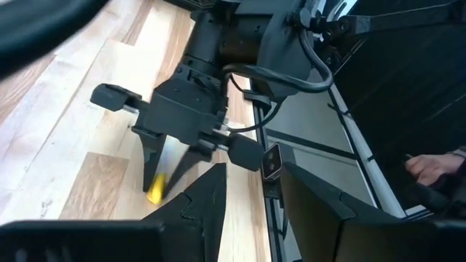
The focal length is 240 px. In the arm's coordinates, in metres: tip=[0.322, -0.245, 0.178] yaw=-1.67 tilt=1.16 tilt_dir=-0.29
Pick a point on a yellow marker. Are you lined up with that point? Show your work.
Yellow marker: pixel (154, 195)
Spot straight below the gripper: below the image
Gap right in the image: about -0.035 m
Gap up in the image: about 0.072 m
Image right, in the arm's axes = (cos(yaw), sin(yaw)) = (cos(-1.67), sin(-1.67)) = (-0.099, -0.995)
Image up, in the arm's axes = (-sin(yaw), cos(yaw)) = (0.995, -0.099)
Move = gap right * image right + gap up * image up = -0.035 * (-0.099, -0.995) + 0.072 * (0.995, -0.099) = (0.075, 0.028) m
Goal = tip + move = (0.322, -0.245) + (0.075, 0.028) = (0.397, -0.217) m
Distance to move = sqrt(0.075^2 + 0.028^2) = 0.080 m
Lined up (within 0.02 m)? 0.080 >= 0.02, so no
